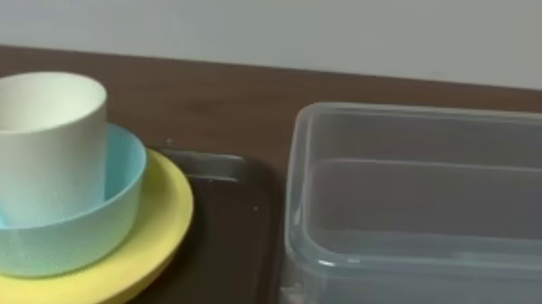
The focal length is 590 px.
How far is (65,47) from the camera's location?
24.78 inches

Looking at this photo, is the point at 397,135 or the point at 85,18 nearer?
the point at 397,135

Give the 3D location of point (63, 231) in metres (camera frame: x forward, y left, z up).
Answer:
(0.310, 0.106, -0.041)

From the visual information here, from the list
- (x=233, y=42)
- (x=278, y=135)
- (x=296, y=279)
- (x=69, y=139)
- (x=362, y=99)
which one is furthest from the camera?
(x=233, y=42)

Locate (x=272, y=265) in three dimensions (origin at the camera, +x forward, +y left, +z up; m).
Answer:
(0.347, -0.002, -0.067)

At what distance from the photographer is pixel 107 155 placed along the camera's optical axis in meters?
0.36

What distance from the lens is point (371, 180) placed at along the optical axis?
0.34 m

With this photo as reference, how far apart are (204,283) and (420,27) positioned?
0.35 metres

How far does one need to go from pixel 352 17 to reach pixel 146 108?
0.704 feet

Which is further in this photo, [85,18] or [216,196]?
[85,18]

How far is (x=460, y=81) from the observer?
585 millimetres

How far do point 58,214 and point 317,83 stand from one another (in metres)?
0.32

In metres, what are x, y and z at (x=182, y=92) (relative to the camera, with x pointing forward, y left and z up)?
(0.553, 0.081, 0.055)

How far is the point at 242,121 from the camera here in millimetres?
509

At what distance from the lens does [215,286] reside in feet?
1.09

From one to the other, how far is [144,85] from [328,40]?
0.603ft

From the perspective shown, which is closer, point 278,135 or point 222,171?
point 222,171

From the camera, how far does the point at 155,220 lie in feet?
1.21

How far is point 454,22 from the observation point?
55.6 cm

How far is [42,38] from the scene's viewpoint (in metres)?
0.63

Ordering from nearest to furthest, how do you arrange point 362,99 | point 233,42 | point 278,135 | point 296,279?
point 296,279, point 278,135, point 362,99, point 233,42

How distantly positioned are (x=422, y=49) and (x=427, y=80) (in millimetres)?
34

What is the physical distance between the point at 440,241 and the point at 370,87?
24.3cm
